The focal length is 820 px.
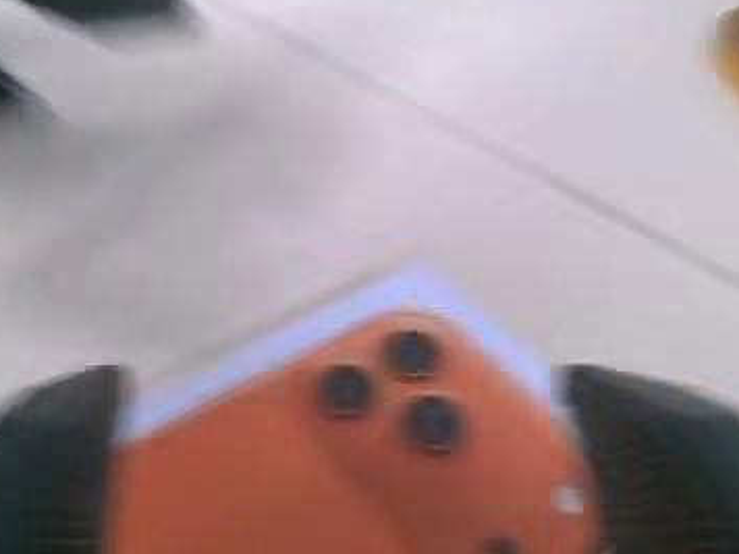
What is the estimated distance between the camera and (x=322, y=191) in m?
0.279

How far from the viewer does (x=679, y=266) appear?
0.869 feet

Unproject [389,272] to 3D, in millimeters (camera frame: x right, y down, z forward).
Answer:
(5, -1, 251)

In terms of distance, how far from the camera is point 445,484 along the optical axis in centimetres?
17.3

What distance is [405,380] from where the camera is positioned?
0.636ft

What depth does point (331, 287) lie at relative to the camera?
24.4 centimetres

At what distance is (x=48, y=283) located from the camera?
0.232 metres

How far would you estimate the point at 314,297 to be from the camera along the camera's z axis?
24.0cm

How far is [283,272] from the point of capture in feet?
0.811

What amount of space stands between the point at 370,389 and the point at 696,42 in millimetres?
267

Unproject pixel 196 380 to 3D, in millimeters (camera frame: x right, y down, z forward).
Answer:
(-46, 28, 213)

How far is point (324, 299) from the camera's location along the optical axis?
0.240 m

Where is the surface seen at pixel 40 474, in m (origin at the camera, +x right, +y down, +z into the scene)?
(-0.030, 0.018, 0.070)

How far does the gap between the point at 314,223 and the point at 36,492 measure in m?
0.203

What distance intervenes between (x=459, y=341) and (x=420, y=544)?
0.058m

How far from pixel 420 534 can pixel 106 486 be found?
91 millimetres

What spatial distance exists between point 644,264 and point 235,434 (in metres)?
0.148

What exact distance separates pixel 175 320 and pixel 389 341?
0.214ft
